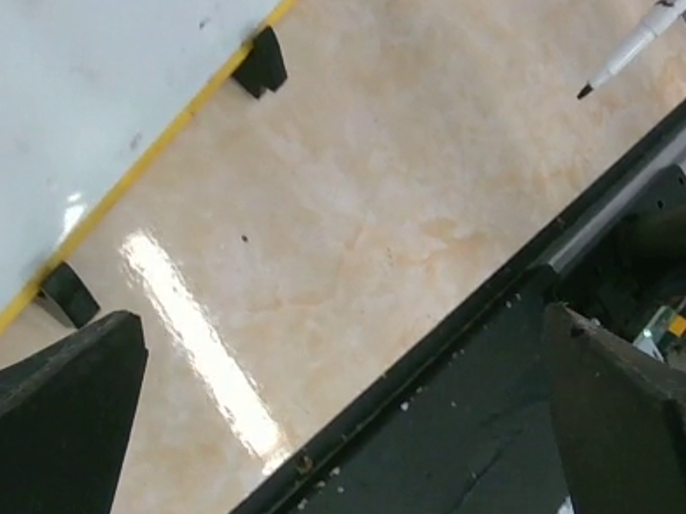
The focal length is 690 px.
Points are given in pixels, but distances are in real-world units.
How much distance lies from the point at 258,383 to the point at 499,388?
0.500 feet

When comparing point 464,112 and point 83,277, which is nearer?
point 83,277

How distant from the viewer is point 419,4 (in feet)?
1.437

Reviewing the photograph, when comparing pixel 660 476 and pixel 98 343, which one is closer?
pixel 660 476

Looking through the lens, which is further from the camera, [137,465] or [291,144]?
[291,144]

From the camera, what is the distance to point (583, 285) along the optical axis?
1.483 feet

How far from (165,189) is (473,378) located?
7.96 inches

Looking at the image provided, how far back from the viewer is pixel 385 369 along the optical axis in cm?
36.9

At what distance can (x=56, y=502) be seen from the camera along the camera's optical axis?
105 mm

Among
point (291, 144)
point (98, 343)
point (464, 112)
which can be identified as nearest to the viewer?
point (98, 343)

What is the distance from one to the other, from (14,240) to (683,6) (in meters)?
0.264

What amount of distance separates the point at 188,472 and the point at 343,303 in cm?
11.6

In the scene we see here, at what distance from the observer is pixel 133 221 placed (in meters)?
0.312

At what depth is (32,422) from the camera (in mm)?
96

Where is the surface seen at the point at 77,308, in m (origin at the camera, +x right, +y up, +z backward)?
(-0.104, -0.020, -0.267)

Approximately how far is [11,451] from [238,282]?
244 mm

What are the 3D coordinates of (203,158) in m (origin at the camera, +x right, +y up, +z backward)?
(-0.069, 0.049, -0.336)

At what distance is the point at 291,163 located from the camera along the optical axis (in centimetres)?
36.3

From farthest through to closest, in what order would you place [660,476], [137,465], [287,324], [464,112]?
[464,112] → [287,324] → [137,465] → [660,476]

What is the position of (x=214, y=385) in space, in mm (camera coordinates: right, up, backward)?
(-60, -59, -317)

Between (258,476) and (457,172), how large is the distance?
0.218 metres

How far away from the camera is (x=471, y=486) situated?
0.377m

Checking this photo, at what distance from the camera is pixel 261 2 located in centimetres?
33.2
